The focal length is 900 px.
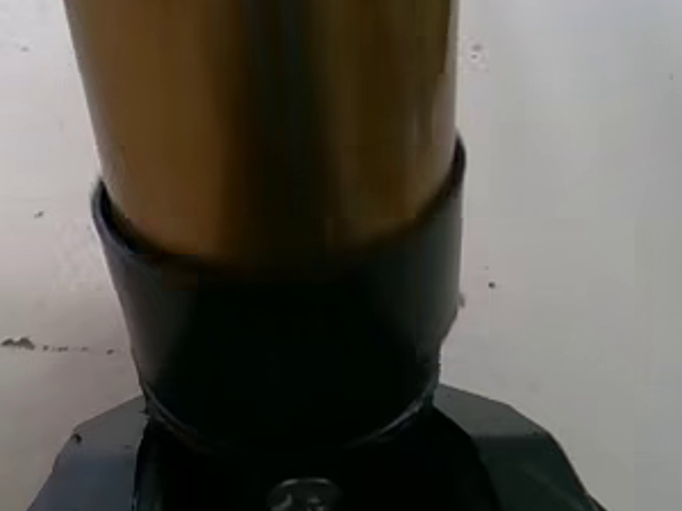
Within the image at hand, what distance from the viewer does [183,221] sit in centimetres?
6.2

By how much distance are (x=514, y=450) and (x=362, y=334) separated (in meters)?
0.017

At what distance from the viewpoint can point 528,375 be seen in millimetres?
122

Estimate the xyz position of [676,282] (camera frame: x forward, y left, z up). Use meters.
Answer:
(0.139, -0.048, -0.004)

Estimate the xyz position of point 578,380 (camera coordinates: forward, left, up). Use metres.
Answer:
(0.123, -0.030, -0.017)

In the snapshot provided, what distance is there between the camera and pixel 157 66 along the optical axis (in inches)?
2.25

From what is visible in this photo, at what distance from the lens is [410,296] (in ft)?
0.228

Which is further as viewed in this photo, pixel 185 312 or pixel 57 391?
pixel 57 391

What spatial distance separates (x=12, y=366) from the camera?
11.1cm

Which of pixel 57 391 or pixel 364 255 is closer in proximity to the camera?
pixel 364 255

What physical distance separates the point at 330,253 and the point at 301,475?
22 mm

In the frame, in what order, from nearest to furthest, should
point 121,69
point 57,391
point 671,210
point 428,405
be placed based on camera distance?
1. point 121,69
2. point 428,405
3. point 57,391
4. point 671,210

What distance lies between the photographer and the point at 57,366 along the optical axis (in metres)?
0.112

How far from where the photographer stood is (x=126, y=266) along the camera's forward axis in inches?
2.60

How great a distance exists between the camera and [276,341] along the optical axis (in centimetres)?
6.8

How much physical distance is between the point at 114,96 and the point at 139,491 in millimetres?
31

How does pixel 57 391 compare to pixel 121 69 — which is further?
pixel 57 391

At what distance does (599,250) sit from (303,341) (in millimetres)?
84

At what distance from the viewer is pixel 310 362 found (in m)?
0.070

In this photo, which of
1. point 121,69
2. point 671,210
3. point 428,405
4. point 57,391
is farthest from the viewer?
point 671,210

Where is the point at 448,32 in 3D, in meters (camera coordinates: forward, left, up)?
(0.065, -0.007, 0.015)
